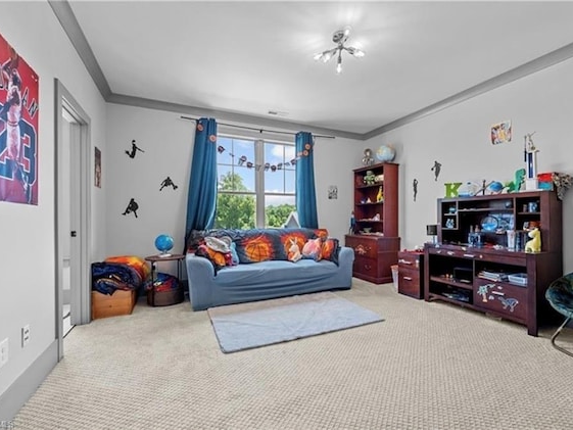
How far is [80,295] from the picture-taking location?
287cm

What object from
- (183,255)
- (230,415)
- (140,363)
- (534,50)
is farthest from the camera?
(183,255)

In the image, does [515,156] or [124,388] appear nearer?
[124,388]

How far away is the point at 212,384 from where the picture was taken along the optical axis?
182 centimetres

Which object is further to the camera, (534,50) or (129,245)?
(129,245)

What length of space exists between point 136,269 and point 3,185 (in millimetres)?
2018

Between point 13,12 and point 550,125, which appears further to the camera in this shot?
point 550,125

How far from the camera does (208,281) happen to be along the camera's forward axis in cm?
326

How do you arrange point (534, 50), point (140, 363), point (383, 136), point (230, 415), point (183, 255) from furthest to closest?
point (383, 136)
point (183, 255)
point (534, 50)
point (140, 363)
point (230, 415)

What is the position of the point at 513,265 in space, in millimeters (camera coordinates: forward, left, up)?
(2776, -2272, -501)

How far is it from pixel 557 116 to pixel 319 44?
2.43 meters

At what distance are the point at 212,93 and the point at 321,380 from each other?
339 centimetres

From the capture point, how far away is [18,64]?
1.62 m

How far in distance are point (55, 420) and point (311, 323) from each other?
1.89 metres

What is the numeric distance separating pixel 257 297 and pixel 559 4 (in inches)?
149

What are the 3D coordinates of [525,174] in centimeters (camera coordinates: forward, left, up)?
(285, -246, 42)

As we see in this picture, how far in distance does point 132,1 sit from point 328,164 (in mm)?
3582

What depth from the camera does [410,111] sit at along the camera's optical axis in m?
4.25

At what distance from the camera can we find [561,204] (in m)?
2.65

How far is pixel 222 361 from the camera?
2.11m

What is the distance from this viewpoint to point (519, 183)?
9.41 feet

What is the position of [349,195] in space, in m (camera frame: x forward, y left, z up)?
(5.27, -1.18, 0.36)

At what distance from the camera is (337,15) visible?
221cm
